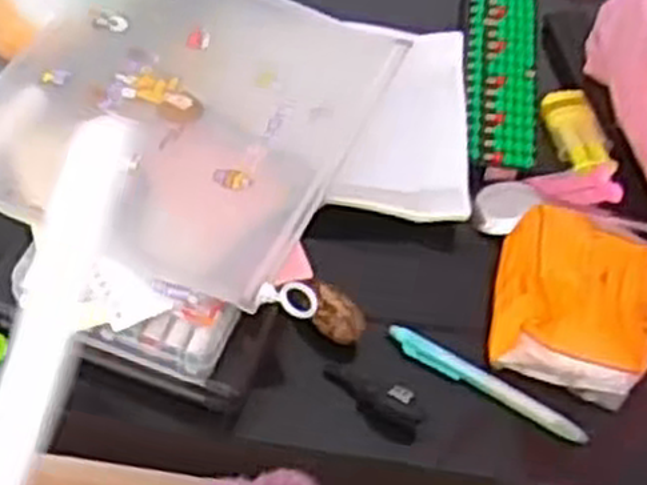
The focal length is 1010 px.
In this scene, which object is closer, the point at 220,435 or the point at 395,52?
the point at 220,435

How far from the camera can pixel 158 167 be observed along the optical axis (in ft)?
2.15

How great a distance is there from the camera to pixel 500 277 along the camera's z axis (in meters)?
0.75

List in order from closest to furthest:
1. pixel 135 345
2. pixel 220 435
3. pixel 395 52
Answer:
1. pixel 135 345
2. pixel 220 435
3. pixel 395 52

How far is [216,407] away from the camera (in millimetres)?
654

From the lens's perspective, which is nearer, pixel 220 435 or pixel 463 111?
pixel 220 435

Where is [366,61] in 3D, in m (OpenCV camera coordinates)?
(0.028, -0.131, 0.777)

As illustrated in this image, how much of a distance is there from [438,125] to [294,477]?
490mm

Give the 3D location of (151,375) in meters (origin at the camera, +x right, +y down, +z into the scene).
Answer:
(-0.111, 0.086, 0.649)

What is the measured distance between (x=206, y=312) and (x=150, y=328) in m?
0.04

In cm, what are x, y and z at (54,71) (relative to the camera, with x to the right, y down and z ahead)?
(-18.7, -12.1, 69.6)

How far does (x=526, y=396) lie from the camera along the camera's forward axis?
0.70 meters

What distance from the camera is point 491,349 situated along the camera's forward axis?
0.72m

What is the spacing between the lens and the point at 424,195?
2.629 ft

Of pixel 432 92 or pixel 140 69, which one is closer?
pixel 140 69

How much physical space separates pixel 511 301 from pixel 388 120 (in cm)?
19.5

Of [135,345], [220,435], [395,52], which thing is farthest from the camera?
[395,52]

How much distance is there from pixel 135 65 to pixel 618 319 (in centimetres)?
37.2

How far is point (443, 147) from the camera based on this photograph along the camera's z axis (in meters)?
0.82

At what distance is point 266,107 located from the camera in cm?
72.8

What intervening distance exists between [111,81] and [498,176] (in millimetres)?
301

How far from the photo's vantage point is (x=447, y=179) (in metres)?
0.80

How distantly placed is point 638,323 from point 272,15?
13.62 inches
